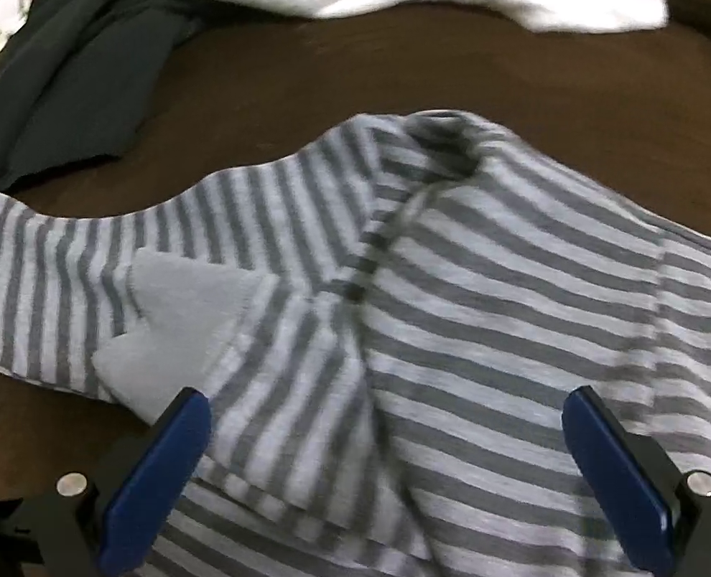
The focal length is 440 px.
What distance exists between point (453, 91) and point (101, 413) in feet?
1.115

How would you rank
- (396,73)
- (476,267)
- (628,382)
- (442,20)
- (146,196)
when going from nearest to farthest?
(628,382)
(476,267)
(146,196)
(396,73)
(442,20)

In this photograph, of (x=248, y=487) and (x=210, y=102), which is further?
(x=210, y=102)

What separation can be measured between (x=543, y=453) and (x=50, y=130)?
0.445 m

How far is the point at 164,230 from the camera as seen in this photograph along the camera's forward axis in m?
0.270

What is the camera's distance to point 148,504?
76 mm

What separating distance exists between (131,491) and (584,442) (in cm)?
10.2

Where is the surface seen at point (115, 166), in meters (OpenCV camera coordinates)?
(-0.204, -0.099, 0.323)

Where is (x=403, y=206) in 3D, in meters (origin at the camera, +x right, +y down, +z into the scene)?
(0.027, -0.047, 0.251)

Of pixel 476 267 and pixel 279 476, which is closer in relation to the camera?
pixel 279 476

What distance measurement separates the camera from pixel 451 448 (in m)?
0.181

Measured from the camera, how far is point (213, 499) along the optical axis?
18.1 cm

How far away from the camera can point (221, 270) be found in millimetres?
217

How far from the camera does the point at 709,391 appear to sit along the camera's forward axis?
154 mm

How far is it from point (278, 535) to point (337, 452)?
1.89 inches

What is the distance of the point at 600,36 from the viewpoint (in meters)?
0.362

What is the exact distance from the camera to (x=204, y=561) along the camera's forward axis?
0.165 metres

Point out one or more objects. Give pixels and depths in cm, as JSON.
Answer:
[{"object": "striped sweater", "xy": [459, 326], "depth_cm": 20.5}]
